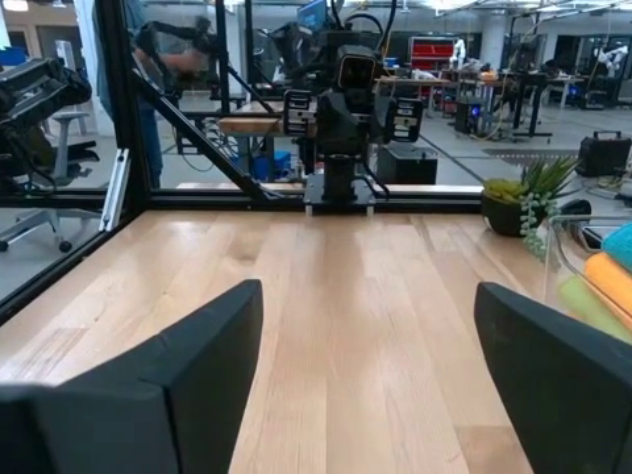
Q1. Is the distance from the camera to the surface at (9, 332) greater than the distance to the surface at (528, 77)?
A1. no

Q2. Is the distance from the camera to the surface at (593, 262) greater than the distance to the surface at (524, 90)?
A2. no

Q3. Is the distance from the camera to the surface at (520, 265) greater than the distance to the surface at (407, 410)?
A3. yes

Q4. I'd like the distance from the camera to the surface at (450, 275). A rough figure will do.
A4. 532 mm

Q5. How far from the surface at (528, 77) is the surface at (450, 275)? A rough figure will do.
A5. 4078 mm

